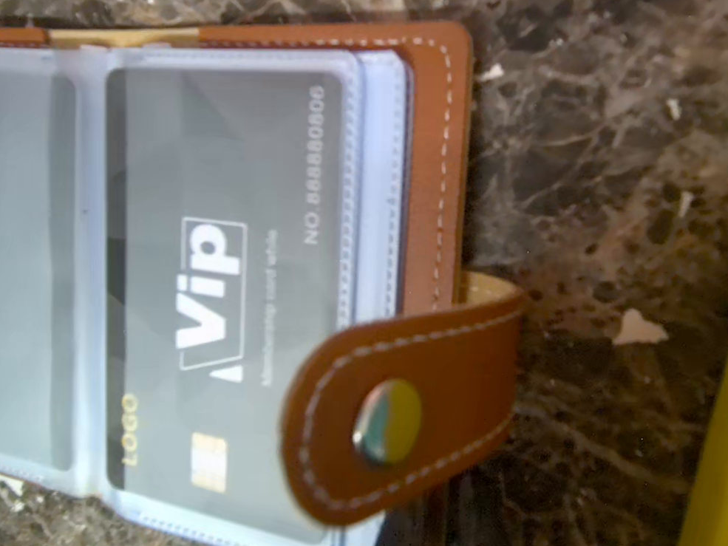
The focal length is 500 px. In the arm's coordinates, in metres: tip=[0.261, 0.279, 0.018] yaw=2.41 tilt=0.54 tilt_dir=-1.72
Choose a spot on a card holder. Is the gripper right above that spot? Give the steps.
Card holder: at (451, 162)
Spot straight below the gripper: (433, 504)
Offset right in the picture ≈ 0.005 m
Offset up in the picture ≈ 0.060 m
Picture right, in the arm's axes = (cos(yaw), sin(yaw)) = (cos(2.41), sin(2.41)) = (-0.744, 0.668)
Picture up, in the arm's axes = (-sin(yaw), cos(yaw)) = (-0.668, -0.744)
Move = offset right × picture right + offset up × picture up = 0.005 × (-0.744, 0.668) + 0.060 × (-0.668, -0.744) = (-0.044, -0.041) m
Goal = tip + move = (0.261, 0.279) + (-0.044, -0.041) = (0.217, 0.238) m
Length of the move = √((-0.044)² + (-0.041)²) = 0.060 m
Lined up (within 0.02 m)? 0.060 ≥ 0.02, so no
